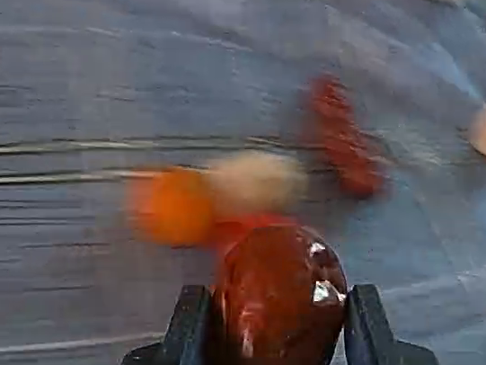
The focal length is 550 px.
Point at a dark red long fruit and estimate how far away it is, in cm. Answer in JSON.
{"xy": [279, 296], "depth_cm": 10.7}
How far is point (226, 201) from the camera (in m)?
0.210
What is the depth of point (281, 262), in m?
0.114
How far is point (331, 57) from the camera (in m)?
0.324
